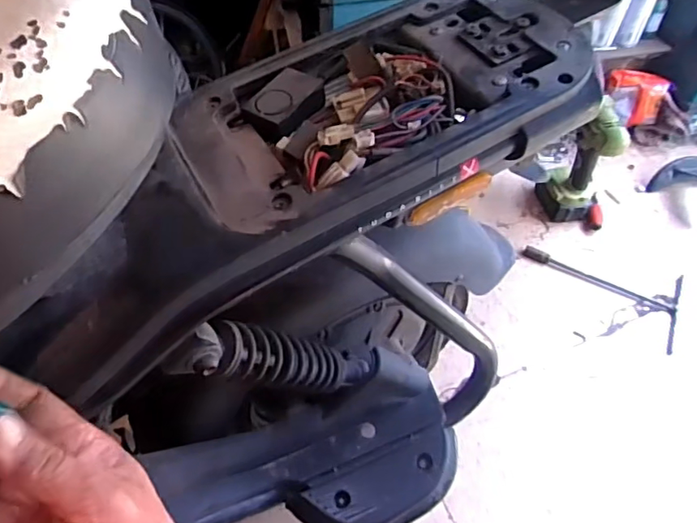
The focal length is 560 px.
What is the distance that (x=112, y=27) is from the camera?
0.660ft

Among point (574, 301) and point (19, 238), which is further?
point (574, 301)

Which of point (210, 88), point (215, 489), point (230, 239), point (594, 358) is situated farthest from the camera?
point (594, 358)

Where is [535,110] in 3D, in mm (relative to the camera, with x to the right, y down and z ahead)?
(124, -100, 368)

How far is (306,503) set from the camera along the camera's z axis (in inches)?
21.05

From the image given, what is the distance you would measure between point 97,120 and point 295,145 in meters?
0.18

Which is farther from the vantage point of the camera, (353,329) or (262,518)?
(262,518)

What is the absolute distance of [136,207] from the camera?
35.4cm

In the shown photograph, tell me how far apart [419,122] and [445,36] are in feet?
0.34

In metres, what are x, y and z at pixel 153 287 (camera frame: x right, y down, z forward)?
(-0.113, 0.015, 0.322)

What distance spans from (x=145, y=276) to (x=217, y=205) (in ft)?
0.20

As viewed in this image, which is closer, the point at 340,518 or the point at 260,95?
the point at 260,95

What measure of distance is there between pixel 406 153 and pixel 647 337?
0.93 m

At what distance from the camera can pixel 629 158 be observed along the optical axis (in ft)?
4.16

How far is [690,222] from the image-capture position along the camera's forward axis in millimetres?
1139

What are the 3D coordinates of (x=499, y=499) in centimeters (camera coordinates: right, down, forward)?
(22.3, 35.2, 82.1)

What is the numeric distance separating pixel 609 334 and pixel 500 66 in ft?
2.61

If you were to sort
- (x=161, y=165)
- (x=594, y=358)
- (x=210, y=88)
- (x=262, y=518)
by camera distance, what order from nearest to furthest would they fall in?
1. (x=161, y=165)
2. (x=210, y=88)
3. (x=262, y=518)
4. (x=594, y=358)

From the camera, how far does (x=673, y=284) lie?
43.52 inches

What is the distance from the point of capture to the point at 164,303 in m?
0.32

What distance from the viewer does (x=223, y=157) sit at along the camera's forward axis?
1.209 ft

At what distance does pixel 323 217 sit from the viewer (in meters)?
0.33

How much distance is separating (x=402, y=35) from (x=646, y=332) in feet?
2.79
